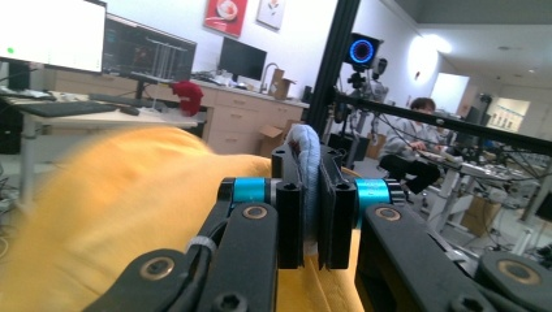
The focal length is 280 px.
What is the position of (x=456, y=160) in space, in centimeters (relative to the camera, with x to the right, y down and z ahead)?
(126.1, 3.3, 196.9)

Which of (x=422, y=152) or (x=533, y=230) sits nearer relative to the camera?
(x=533, y=230)

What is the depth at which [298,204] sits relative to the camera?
83 mm

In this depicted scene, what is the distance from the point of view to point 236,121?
3.126 metres

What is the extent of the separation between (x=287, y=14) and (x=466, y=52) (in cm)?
376.5

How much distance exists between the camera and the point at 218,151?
310.5cm

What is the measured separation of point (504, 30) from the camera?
479.3cm

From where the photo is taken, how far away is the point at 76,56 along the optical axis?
4.552 feet

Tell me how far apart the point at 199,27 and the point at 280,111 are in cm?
130.2

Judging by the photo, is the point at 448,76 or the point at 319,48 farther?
the point at 448,76

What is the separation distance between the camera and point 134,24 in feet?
5.258

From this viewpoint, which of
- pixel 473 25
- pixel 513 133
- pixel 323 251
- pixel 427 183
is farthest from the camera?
pixel 473 25

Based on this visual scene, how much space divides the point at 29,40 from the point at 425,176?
3.321m

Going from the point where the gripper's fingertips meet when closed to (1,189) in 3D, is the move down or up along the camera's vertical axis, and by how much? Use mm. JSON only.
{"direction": "down", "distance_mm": 181}

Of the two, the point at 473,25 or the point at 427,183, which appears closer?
the point at 427,183

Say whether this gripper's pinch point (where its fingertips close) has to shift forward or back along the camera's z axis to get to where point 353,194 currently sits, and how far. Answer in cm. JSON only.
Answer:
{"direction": "back", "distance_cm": 3.2}

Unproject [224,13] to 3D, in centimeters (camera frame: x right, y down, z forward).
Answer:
(-57.8, -159.2, 314.4)

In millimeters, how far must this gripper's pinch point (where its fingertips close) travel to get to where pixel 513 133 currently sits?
1086

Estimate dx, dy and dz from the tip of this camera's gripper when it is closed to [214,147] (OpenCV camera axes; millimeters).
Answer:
(-680, -98, 2943)

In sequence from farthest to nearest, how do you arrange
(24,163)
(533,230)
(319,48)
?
(319,48)
(533,230)
(24,163)

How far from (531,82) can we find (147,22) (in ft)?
19.195

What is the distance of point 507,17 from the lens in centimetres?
463.3

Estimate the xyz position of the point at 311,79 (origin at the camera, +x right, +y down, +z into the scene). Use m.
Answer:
(0.531, -1.138, 4.229)

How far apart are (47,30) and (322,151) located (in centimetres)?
166.8

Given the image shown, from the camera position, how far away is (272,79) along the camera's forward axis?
3.484 meters

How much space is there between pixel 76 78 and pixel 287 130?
6.428 feet

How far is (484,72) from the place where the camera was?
16.881 ft
